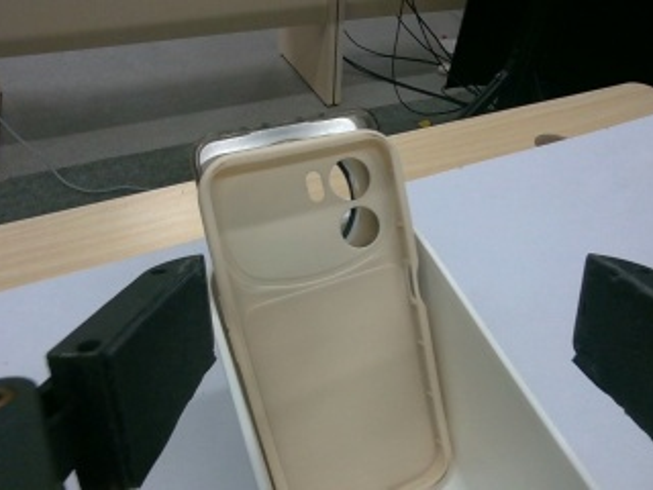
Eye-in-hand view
camera depth of point column 154, row 119: 1.7 m
camera-to-point column 513, row 180 distance: 0.4 m
camera-to-point column 364, row 72 distance: 1.9 m
